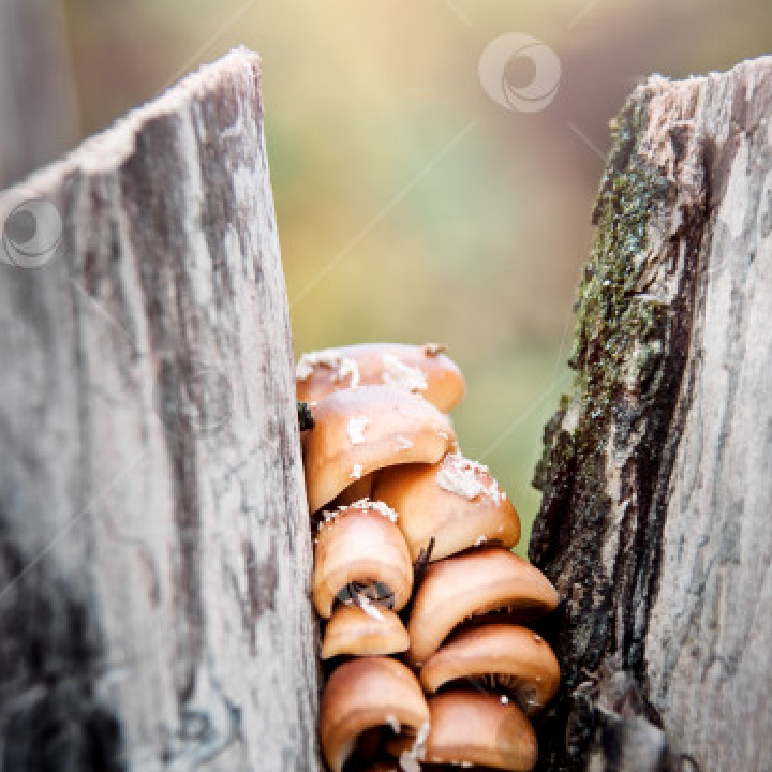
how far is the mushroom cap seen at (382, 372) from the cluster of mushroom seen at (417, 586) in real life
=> 4.9 centimetres
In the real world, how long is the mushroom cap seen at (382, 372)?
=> 3.5 centimetres
